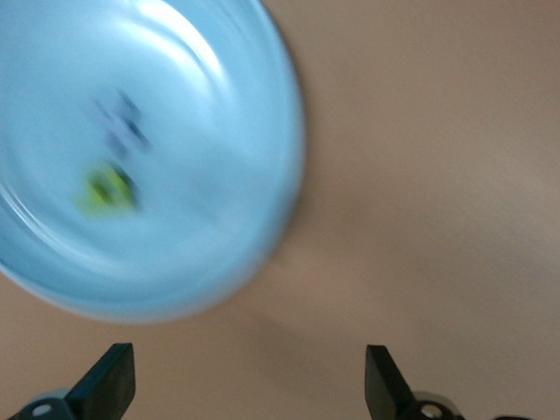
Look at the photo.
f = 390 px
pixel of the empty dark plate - Not in view
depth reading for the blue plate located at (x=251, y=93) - 0.193 m
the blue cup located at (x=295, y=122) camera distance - Not visible
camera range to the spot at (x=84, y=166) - 0.215 m
